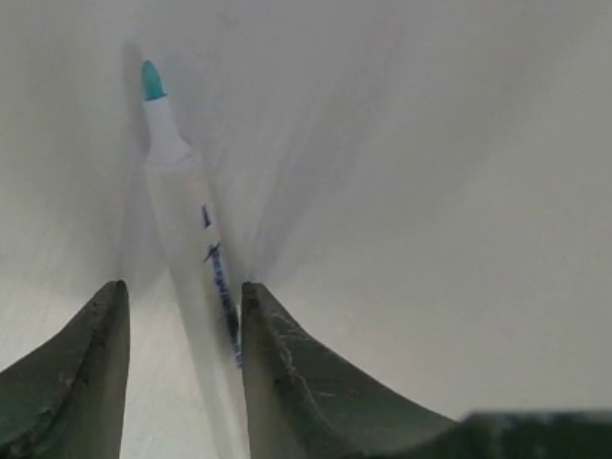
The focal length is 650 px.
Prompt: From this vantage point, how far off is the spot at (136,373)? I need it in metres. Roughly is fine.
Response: 0.16 metres.

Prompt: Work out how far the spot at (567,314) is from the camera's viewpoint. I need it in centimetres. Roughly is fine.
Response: 17 centimetres.

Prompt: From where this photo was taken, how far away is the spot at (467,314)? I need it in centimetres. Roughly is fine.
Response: 17 centimetres.

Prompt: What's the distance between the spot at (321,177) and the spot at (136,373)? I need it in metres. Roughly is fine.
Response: 0.07 metres.

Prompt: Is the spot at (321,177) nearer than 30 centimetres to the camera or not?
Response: Yes.

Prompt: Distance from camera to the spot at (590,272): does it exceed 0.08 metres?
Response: Yes.

